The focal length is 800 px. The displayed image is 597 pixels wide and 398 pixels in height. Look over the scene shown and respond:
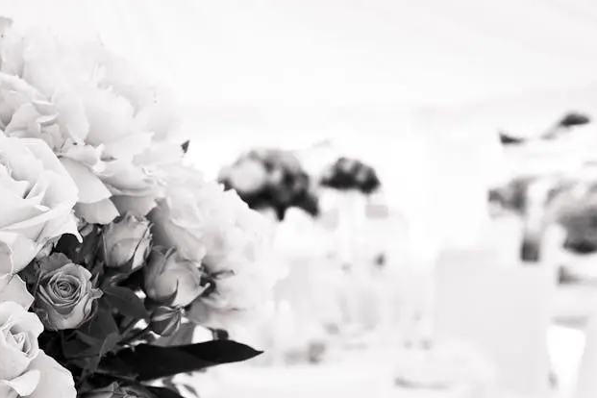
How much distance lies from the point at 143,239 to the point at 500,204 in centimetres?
946

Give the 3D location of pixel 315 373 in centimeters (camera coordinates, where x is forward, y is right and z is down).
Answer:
(165, 3, 36)

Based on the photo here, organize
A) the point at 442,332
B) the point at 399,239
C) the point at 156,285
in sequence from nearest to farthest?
the point at 156,285 < the point at 442,332 < the point at 399,239

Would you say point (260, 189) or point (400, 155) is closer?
point (260, 189)

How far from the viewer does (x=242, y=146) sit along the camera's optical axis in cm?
860

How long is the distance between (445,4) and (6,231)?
15.4ft

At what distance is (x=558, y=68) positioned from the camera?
6.03 meters

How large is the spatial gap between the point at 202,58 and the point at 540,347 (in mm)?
3964

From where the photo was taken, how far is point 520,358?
156 inches

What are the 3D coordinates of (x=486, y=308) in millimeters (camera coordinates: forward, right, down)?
(4002, 917, 532)

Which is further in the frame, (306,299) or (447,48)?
(447,48)

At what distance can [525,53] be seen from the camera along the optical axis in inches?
222

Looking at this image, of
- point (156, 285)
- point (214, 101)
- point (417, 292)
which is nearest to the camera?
point (156, 285)

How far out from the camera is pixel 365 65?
654 centimetres

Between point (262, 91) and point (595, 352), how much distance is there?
5.57 meters

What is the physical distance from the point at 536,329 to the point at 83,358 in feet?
12.1

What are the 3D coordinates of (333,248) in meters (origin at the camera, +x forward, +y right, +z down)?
(5.41, 0.23, 0.33)

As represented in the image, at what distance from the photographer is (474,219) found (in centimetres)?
799

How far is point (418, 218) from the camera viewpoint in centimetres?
816

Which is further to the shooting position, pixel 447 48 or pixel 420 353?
pixel 447 48

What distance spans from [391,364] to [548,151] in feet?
22.9

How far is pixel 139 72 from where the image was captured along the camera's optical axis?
0.62 m

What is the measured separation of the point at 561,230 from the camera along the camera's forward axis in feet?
28.2
